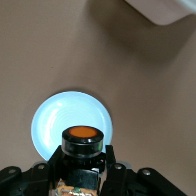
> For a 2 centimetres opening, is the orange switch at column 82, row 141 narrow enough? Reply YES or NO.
NO.
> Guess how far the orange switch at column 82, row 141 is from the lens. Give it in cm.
Roughly 12.4 centimetres.
